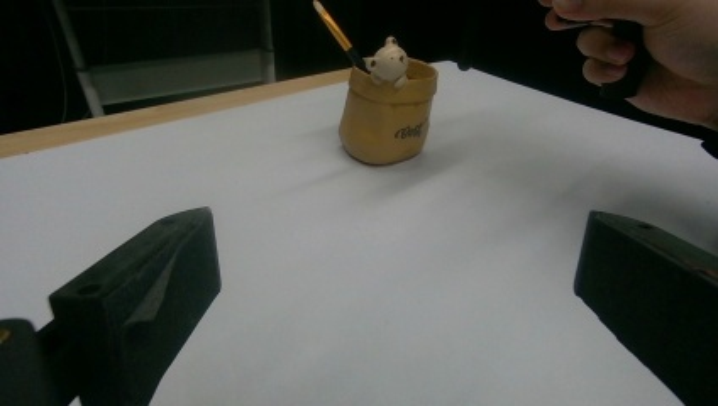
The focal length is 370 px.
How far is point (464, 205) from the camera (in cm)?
29.7
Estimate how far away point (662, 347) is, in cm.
6.9
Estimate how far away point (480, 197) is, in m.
0.31
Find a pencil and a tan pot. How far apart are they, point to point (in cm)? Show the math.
Pencil: pixel (358, 61), depth ≈ 30.4 cm
Tan pot: pixel (385, 117), depth ≈ 30.5 cm
Offset in the image plane ≈ 5.1 cm
Depth offset = 30.5 − 30.4 = 0.1 cm
Straight-line distance = √(offset in the image plane² + depth offset²) = √(5.1² + 0.1²) = 5.1 cm
